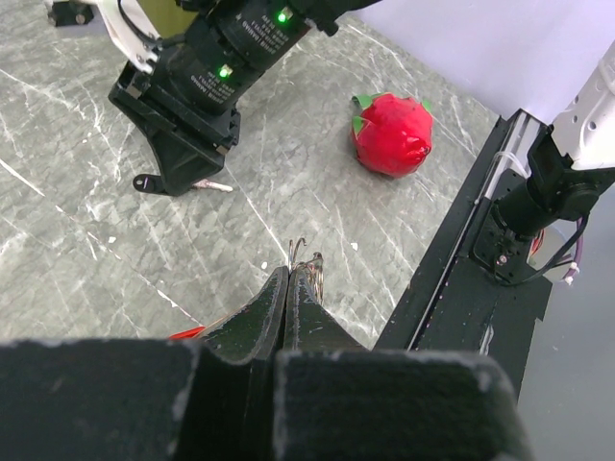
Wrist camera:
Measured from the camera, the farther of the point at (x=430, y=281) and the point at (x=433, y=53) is the point at (x=433, y=53).
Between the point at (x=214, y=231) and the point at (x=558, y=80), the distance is 63 cm.
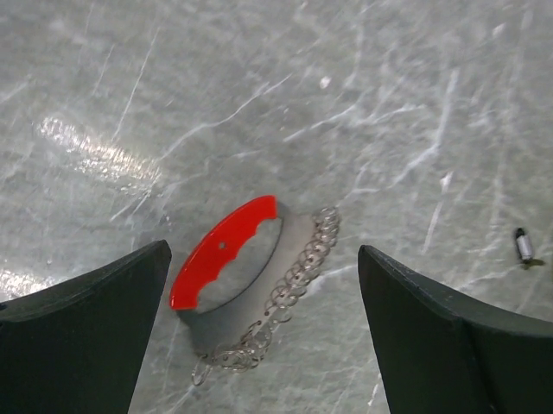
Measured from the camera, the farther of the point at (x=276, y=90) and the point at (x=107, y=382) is the point at (x=276, y=90).
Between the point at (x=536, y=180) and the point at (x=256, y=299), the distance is 40 cm.
